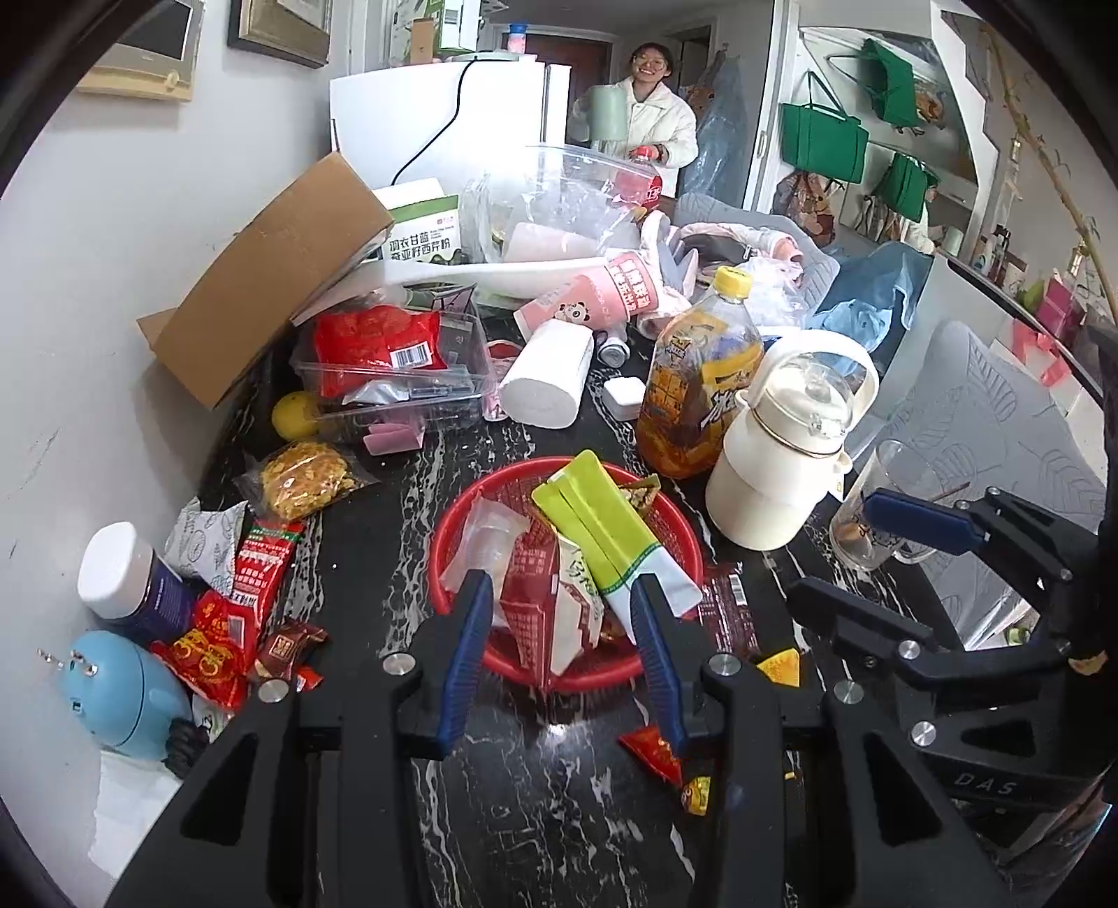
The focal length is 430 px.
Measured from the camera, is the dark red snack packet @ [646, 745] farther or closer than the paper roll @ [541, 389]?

closer

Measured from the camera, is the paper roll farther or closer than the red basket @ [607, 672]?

farther

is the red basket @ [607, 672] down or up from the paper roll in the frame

down

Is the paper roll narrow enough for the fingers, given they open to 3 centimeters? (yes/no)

No.

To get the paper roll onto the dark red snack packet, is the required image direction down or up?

down

